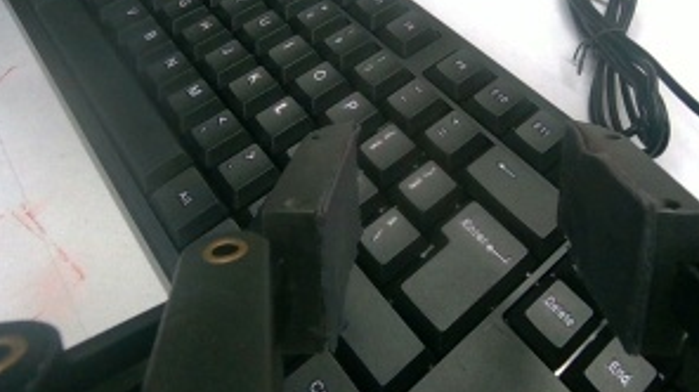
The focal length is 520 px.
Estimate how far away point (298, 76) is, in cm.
18.6
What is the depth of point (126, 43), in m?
0.196
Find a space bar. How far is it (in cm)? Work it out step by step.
Location: (152, 154)
Edges: (90, 102), (129, 76)
Size in pixels = sqrt((129 - 90)^2 + (102 - 76)^2) = 47 px
True size: about 1.6 cm
Distance = focal length * true size / size in pixels = 520 * 1.6 / 47 = 17.7 cm
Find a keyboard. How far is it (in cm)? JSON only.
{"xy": [223, 36], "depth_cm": 19.6}
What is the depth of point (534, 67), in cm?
21.3
